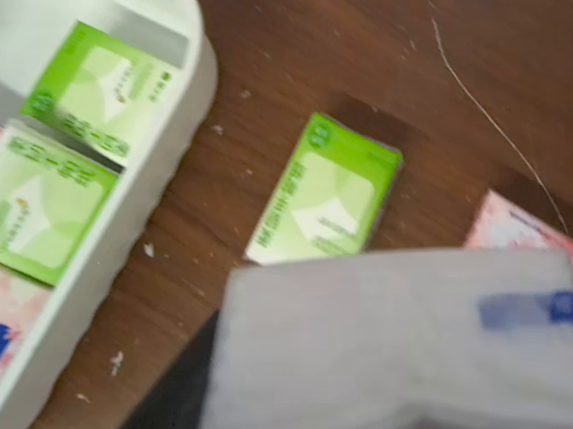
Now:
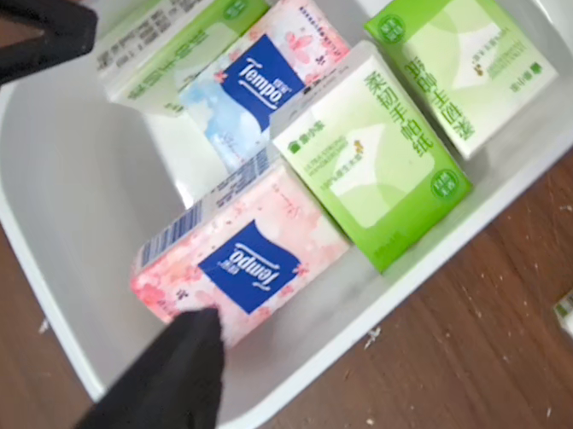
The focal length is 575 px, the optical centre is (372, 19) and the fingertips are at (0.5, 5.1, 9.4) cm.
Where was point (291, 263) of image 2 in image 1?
out of view
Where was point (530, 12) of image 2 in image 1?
[171, 37]
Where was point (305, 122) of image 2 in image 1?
out of view
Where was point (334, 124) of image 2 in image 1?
out of view
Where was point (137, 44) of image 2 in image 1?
out of view
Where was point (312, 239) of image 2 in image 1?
[11, 300]
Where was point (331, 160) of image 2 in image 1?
[0, 225]
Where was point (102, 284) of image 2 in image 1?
out of view
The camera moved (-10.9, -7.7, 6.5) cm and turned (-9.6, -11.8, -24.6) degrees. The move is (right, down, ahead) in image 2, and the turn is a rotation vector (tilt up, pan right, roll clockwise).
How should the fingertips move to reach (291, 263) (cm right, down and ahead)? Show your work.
In image 1: out of view, so can't triangulate
Estimated depth: about 24.2 cm
Right of the camera: about -3.4 cm
Down from the camera: about 9.6 cm
From the fingertips = (right, down, depth) - fingertips = (-3.4, 9.6, 24.2) - (0.5, 5.1, 9.4) = (-3.9, 4.5, 14.8) cm
Between the fingers? no
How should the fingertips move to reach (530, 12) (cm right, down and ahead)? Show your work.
In image 1: (171, 37)
Lens distortion: small
With the camera's turn undone = (171, 37) rotated by (9.6, 11.8, 24.6) degrees = (321, -115)
Disparity in x = 321 - 530 = -209 px
Pixels from centre = 321 - 372 = -51 px
Depth = (focal length * move right - pixels from centre * move ahead) / disparity = (575 * (-10.9) - (-51) * 6.5) / (-209) = (-6267.5 - (-331.5)) / (-209) = -5936 / (-209) = 28.4 cm
Right of the camera = (x - centre x) * depth / focal length = (530 - 372) * 28.4 / 575 = 7.8 cm
Down from the camera = (y - centre y) * depth / focal length = (12 - 19) * 28.4 / 575 = -0.3 cm
From the fingertips = (right, down, depth) - fingertips = (7.8, -0.3, 28.4) - (0.5, 5.1, 9.4) = (7.3, -5.4, 19.0) cm
Between the fingers? no
